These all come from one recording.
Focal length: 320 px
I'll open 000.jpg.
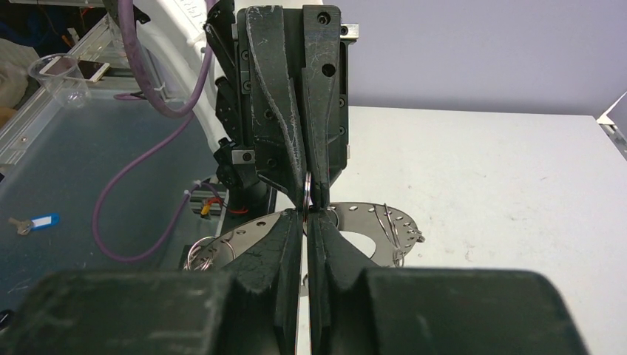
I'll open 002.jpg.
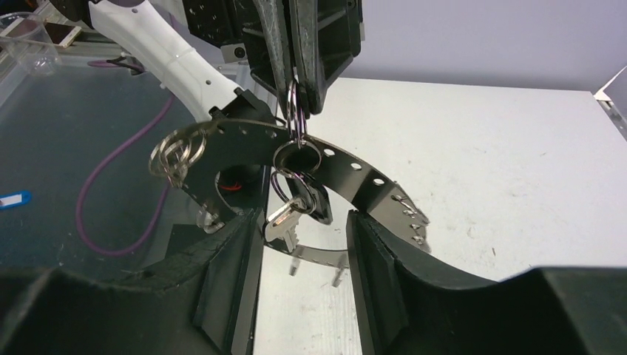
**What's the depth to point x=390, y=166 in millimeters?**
approx. 563 mm

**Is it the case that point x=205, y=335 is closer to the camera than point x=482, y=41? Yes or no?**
yes

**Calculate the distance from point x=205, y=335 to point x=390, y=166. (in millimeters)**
approx. 521 mm

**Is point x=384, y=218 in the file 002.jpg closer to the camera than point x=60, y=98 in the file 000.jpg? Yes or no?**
yes

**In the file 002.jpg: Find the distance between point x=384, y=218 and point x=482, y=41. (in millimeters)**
approx. 669 mm

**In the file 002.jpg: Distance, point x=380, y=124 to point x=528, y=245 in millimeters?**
approx. 317 mm

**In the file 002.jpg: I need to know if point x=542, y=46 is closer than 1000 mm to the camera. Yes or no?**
yes

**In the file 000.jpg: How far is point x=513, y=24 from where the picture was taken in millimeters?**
approx. 600 mm

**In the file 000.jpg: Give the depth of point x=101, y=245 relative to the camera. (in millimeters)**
approx. 495 mm

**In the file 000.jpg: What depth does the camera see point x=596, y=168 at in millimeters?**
approx. 638 mm

